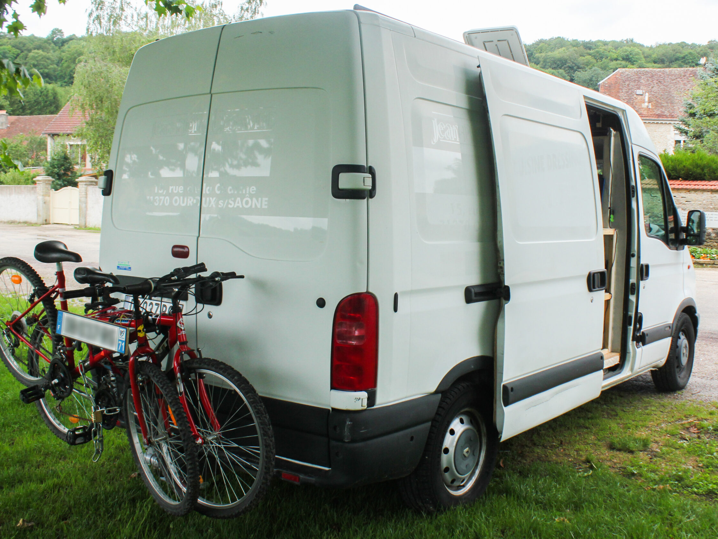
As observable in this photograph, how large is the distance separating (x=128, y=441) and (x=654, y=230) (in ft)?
13.8

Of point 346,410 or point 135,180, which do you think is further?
point 135,180

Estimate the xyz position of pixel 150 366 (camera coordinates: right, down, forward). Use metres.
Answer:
(-0.98, 0.45, 3.00)

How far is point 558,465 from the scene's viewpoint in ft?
13.2

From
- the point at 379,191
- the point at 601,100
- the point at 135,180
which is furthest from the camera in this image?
the point at 601,100

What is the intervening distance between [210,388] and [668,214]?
162 inches

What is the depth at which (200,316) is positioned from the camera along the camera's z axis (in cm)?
326

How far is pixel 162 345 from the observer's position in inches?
125

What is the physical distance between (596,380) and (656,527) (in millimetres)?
1293

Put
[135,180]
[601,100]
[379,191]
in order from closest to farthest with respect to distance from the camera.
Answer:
[379,191] < [135,180] < [601,100]

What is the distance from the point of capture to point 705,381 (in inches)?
246

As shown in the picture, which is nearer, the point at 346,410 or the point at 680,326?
the point at 346,410

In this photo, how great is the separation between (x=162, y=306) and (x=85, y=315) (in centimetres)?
43

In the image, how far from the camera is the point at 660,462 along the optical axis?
4.16 m

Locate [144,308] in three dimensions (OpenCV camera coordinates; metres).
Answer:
(-1.14, 0.20, 3.39)

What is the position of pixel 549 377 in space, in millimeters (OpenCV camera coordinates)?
(1106, 627, 3784)

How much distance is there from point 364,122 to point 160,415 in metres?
1.68

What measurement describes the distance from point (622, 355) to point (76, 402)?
3851mm

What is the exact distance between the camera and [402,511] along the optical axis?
10.7 feet

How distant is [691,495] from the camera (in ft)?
12.1

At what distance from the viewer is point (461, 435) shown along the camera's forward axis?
11.0 ft

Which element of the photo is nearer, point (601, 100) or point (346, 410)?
point (346, 410)

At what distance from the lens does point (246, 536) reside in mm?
3025
